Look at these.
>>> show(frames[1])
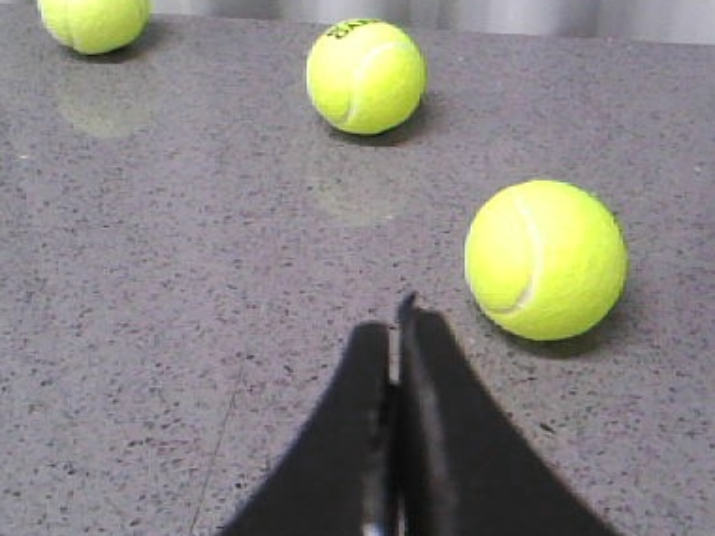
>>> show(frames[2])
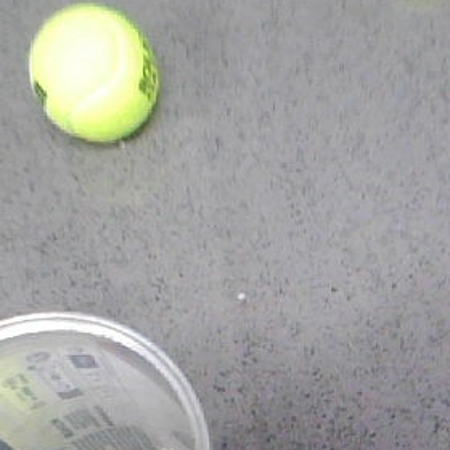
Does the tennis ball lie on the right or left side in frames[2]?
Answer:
left
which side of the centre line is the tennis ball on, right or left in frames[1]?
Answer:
right
